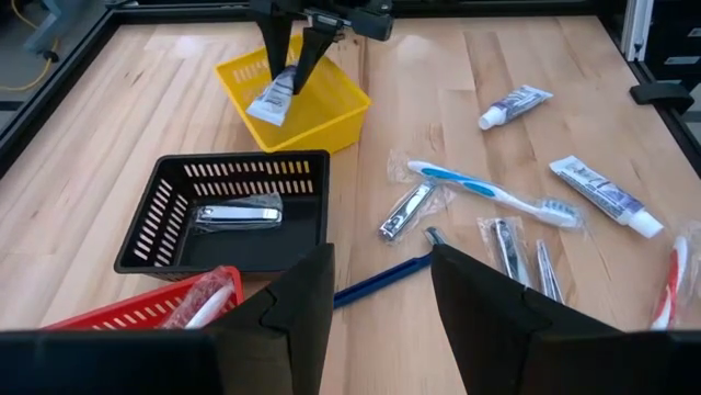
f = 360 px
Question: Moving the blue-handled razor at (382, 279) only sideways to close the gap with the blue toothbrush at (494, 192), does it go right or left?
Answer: right

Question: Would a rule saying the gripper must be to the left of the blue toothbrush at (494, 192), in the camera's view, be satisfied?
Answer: yes

